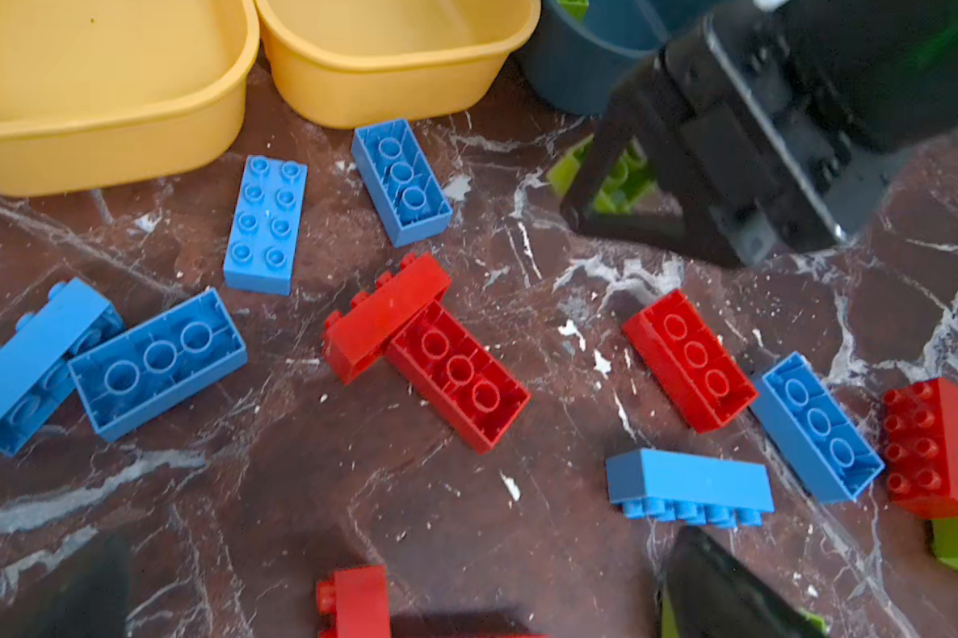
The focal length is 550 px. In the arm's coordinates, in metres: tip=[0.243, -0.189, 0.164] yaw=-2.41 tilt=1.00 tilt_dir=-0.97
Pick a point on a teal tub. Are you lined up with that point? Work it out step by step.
Teal tub: at (573, 65)
Going straight down, the gripper lands at: (321, 580)
Error right in the image ~ 0.134 m
Error up in the image ~ 0.254 m
Image right, in the arm's axes = (cos(yaw), sin(yaw)) = (cos(-2.41), sin(-2.41)) = (-0.744, -0.668)
Image up, in the arm's axes = (-sin(yaw), cos(yaw)) = (0.668, -0.744)
Move = error right * image right + error up * image up = 0.134 * (-0.744, -0.668) + 0.254 * (0.668, -0.744) = (0.070, -0.278) m
New position = tip + move = (0.243, -0.189) + (0.070, -0.278) = (0.313, -0.467) m
Distance to move = sqrt(0.070**2 + (-0.278)**2) = 0.287 m
Lined up (within 0.02 m)? 0.287 >= 0.02, so no
